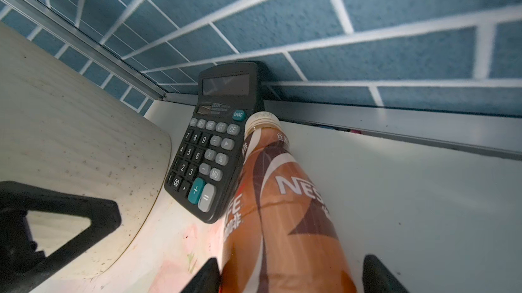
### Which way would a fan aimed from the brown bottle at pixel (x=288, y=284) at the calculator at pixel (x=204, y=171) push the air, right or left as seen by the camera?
left

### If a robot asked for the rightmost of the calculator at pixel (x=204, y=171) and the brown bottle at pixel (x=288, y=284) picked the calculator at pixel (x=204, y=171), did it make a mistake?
yes

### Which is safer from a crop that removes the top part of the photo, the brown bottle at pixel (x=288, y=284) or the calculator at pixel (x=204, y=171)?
the brown bottle

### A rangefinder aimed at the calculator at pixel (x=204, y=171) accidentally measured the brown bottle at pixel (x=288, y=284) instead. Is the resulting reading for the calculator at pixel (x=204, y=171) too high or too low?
too low

